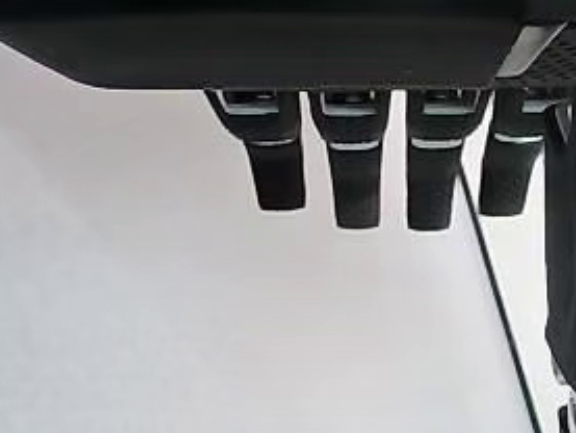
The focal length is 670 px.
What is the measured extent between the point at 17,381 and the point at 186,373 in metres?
0.20

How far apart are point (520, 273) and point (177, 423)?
995 mm

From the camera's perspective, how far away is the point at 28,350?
2.348 feet

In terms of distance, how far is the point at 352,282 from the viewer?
3.868 ft

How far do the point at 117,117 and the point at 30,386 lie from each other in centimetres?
36.6

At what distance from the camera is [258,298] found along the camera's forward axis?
99.0 centimetres

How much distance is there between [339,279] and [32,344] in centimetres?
55.5

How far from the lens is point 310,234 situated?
1136 millimetres

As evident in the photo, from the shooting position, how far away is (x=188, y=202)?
955 mm

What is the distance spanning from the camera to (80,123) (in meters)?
0.87

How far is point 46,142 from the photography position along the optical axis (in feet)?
2.71

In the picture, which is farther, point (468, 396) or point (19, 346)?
point (468, 396)

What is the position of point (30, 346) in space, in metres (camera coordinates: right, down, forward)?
(-0.256, 0.134, 0.719)

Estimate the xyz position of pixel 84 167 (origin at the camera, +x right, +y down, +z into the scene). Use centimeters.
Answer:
(-23.6, -5.5, 85.0)

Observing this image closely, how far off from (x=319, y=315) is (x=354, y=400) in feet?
0.50

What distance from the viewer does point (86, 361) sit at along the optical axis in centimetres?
75.7

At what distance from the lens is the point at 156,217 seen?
90.4cm

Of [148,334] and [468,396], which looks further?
[468,396]

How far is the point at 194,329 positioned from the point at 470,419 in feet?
2.37

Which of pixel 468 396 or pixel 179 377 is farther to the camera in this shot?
pixel 468 396

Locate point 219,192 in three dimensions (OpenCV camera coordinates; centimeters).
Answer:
(-9.6, -3.3, 101.1)
